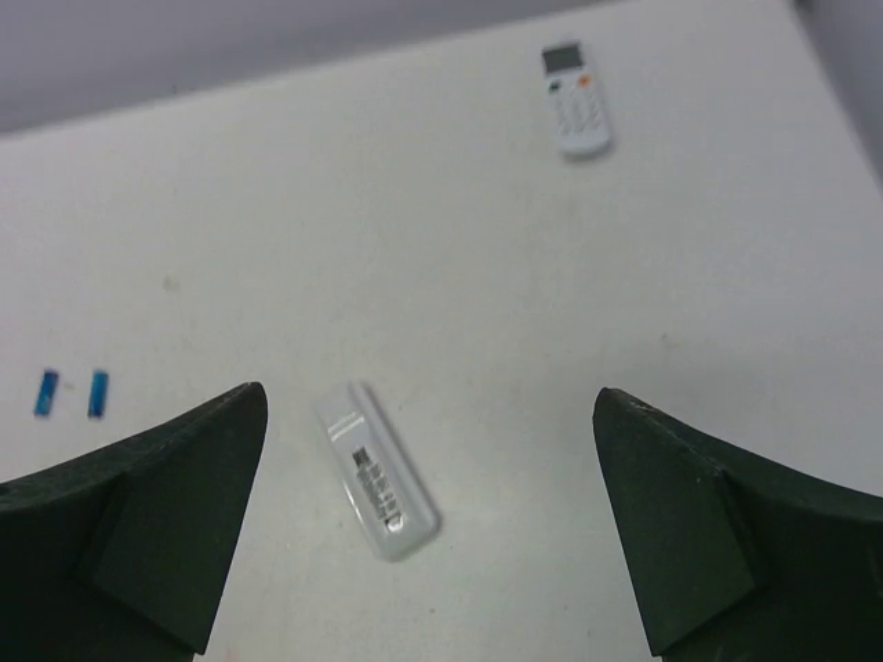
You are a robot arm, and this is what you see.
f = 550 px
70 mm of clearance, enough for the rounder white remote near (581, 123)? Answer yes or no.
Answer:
Yes
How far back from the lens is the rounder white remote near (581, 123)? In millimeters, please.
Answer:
477
